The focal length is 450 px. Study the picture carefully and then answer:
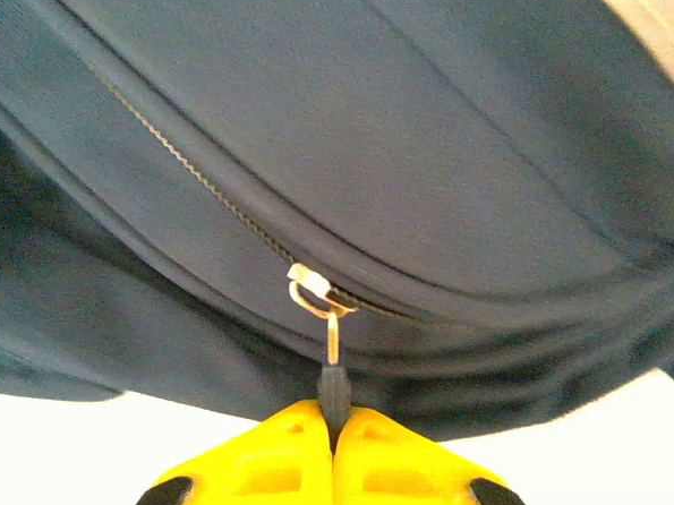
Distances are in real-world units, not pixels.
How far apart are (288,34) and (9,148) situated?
0.256 feet

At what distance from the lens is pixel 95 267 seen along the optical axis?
0.113 m

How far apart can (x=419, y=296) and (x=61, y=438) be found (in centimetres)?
14.7

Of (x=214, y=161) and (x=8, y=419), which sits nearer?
(x=214, y=161)

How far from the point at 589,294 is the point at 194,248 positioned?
0.087 m

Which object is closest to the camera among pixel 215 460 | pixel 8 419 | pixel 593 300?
pixel 215 460

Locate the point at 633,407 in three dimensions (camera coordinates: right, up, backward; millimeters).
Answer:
(110, -57, -165)

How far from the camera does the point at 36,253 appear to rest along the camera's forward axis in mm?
112

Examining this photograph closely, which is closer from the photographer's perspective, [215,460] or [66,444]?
[215,460]

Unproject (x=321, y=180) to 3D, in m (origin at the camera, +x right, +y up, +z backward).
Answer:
(-0.003, 0.013, -0.083)

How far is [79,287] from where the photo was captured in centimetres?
11.2

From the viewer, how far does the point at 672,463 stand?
0.168 meters

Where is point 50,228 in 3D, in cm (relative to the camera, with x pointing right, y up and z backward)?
(-7.4, 0.6, -11.4)

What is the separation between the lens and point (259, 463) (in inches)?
2.78

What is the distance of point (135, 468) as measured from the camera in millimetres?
161

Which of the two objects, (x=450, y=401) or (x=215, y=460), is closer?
(x=215, y=460)

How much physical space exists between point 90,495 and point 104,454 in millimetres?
18

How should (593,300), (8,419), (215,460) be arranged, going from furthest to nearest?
(8,419)
(593,300)
(215,460)

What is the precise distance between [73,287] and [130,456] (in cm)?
8.2

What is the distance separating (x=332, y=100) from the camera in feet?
0.257

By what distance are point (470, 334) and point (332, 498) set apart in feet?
0.196

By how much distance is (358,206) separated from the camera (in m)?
0.085

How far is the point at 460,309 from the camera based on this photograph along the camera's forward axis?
3.59 inches
